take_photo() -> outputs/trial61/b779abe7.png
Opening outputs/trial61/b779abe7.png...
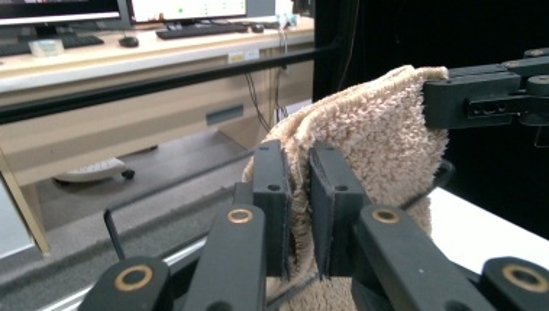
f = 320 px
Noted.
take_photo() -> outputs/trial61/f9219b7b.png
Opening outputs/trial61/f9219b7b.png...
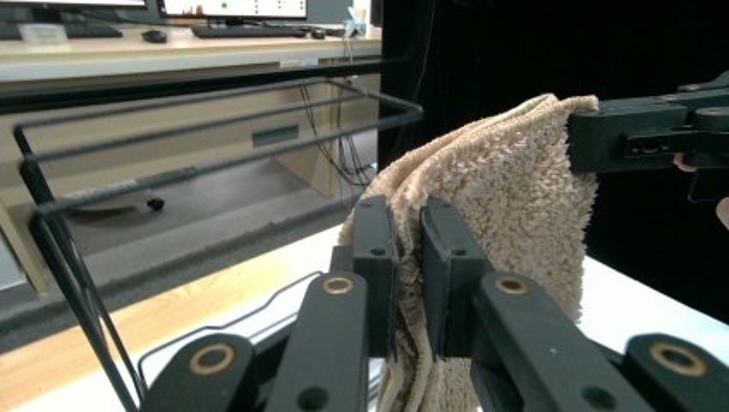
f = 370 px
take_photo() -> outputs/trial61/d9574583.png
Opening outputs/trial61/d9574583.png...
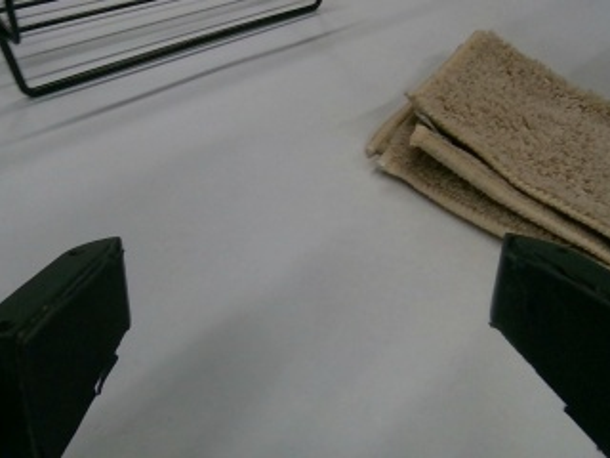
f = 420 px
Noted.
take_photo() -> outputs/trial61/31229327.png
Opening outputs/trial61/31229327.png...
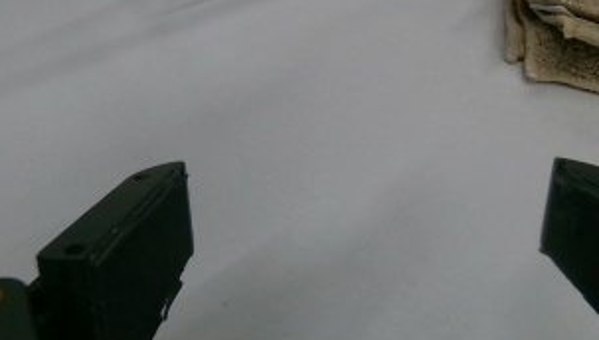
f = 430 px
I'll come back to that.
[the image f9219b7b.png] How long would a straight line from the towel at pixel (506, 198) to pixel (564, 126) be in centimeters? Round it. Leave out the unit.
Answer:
4
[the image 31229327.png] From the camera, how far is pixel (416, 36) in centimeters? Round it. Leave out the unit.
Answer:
20
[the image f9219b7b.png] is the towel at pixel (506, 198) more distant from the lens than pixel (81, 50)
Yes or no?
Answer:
no
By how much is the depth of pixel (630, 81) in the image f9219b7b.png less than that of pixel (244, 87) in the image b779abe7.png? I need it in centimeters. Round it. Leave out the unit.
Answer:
53
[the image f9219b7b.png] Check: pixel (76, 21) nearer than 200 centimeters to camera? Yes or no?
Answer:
yes
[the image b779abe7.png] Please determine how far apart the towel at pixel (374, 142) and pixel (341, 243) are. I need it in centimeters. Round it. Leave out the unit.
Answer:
7
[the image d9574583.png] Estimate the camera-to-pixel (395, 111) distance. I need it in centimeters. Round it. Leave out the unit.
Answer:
24
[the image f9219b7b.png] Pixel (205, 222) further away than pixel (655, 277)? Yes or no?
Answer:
yes
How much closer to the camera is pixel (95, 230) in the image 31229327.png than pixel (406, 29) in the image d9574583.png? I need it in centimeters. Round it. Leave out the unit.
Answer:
23
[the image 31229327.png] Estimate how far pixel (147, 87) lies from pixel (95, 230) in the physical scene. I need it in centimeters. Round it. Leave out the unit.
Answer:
11
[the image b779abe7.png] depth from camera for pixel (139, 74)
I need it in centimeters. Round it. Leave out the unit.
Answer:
118
